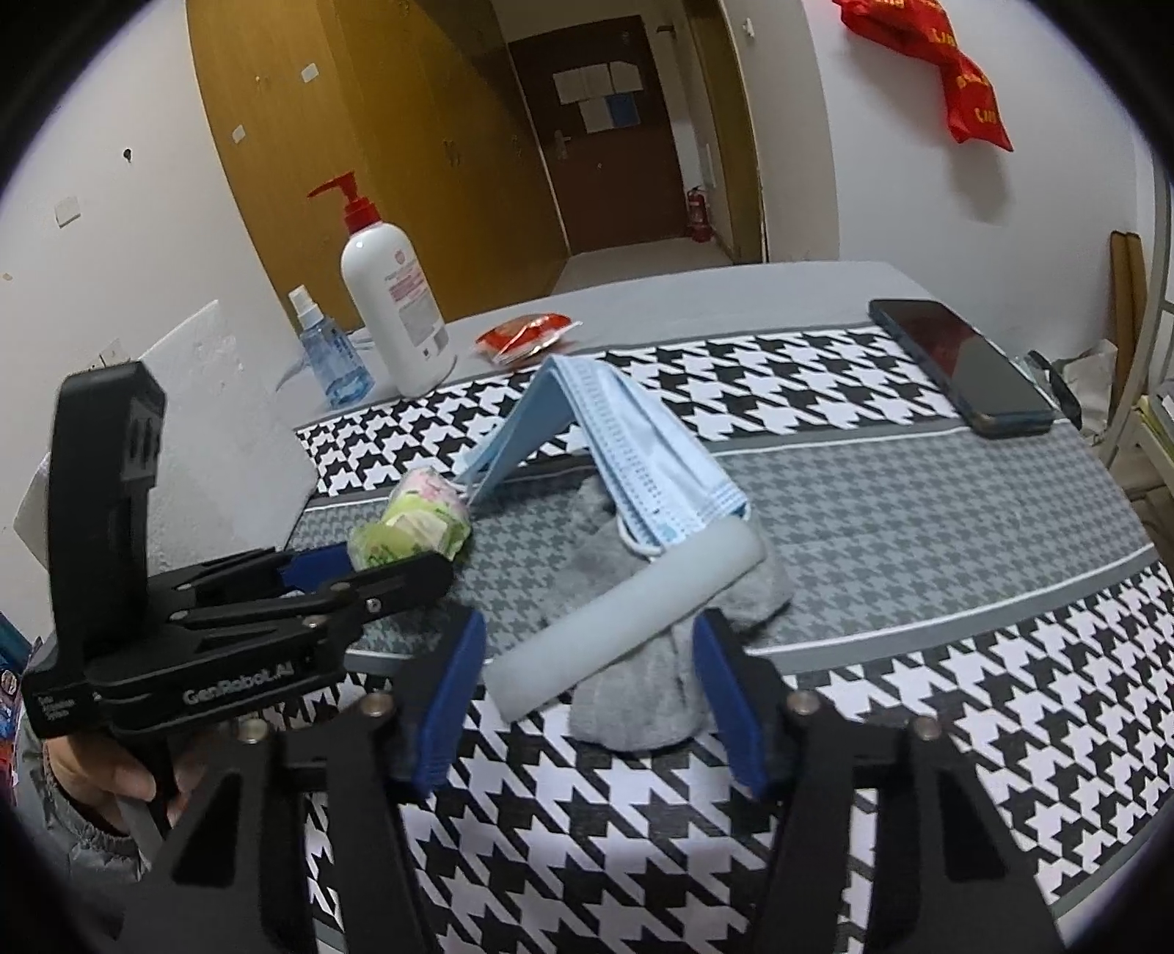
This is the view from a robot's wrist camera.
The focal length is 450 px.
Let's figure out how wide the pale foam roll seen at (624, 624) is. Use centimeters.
2.3 centimeters
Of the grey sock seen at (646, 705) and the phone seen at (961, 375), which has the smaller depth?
the grey sock
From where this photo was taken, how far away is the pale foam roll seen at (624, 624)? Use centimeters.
14.5 centimeters
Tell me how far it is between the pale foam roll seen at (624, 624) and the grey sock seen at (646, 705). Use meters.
0.029 meters
